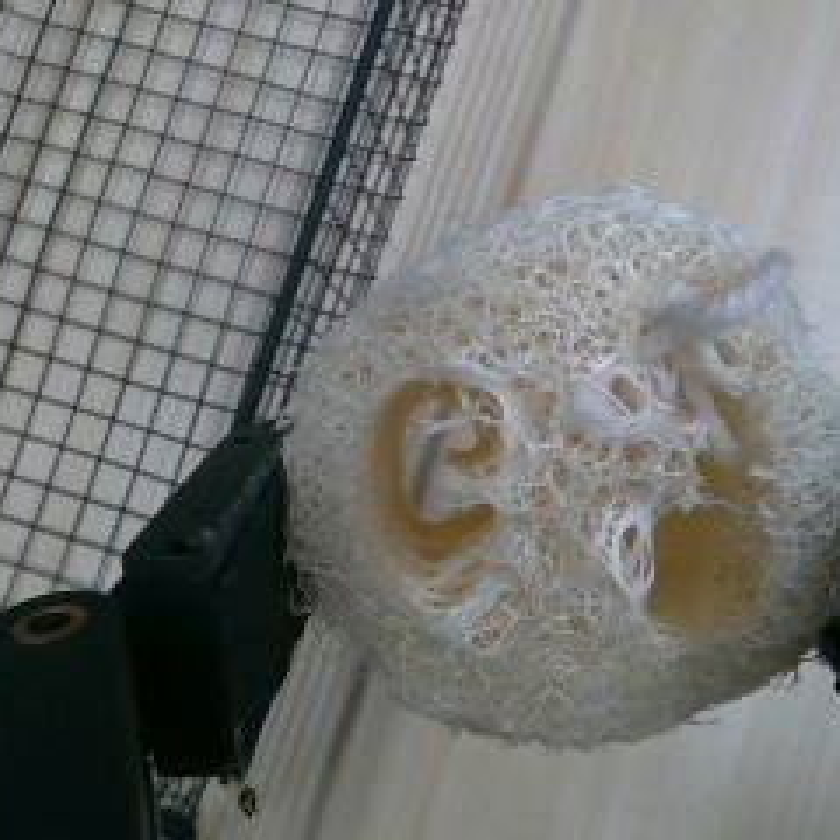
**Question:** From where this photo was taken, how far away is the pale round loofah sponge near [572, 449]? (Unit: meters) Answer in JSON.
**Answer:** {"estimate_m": 0.078}

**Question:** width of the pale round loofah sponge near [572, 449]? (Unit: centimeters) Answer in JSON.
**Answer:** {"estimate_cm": 6.0}

